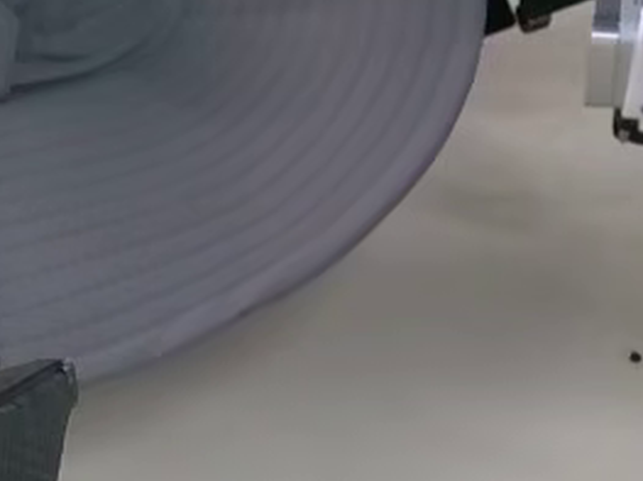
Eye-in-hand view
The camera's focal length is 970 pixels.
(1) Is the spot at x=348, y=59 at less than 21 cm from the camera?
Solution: No.
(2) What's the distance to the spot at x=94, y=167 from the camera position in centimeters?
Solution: Close to 27.3 cm.
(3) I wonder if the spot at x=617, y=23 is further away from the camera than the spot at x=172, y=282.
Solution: Yes.
